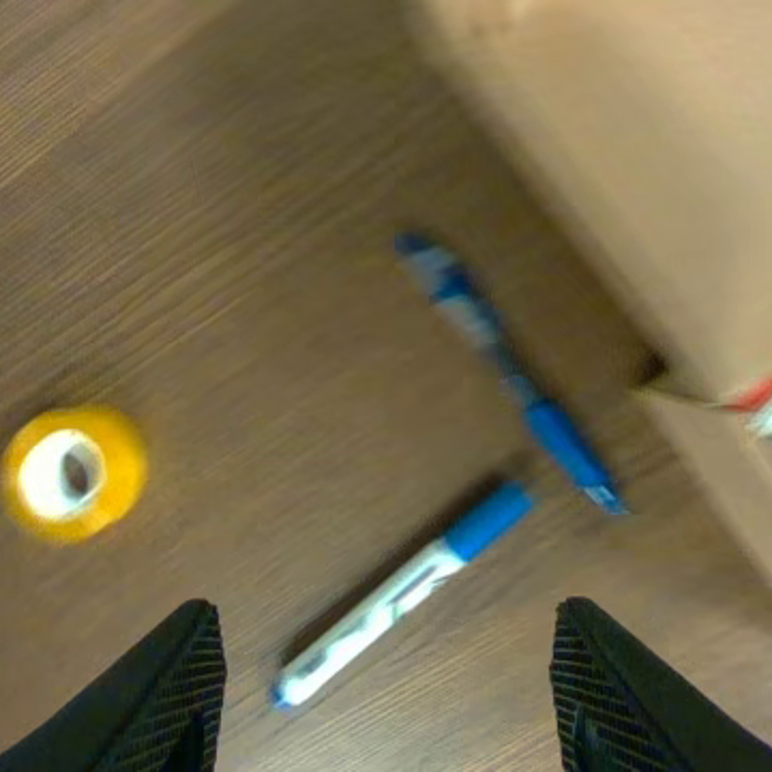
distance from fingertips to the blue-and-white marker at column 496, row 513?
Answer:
7.6 inches
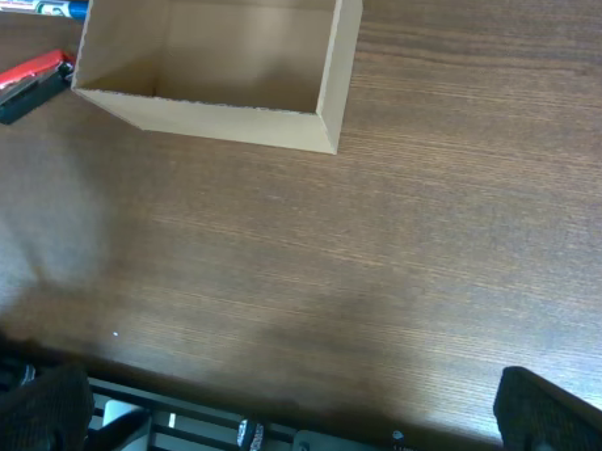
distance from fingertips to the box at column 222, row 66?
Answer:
14.5 inches
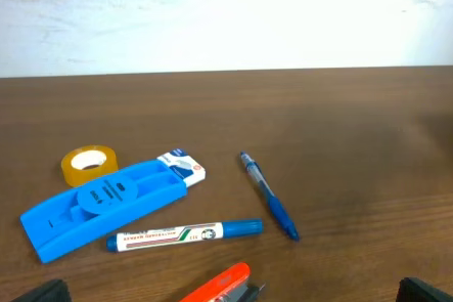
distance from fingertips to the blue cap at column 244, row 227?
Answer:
8.5 inches
